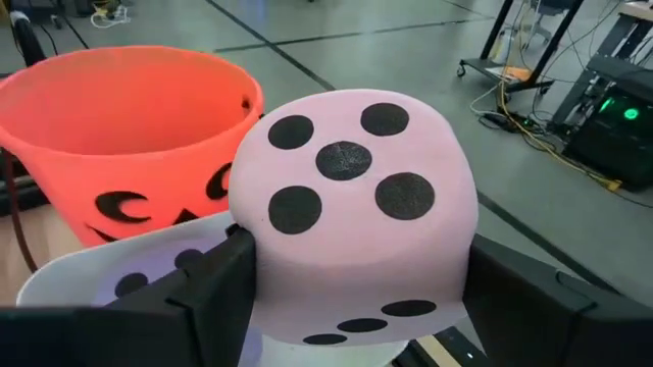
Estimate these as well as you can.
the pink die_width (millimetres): 66
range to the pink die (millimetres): 94
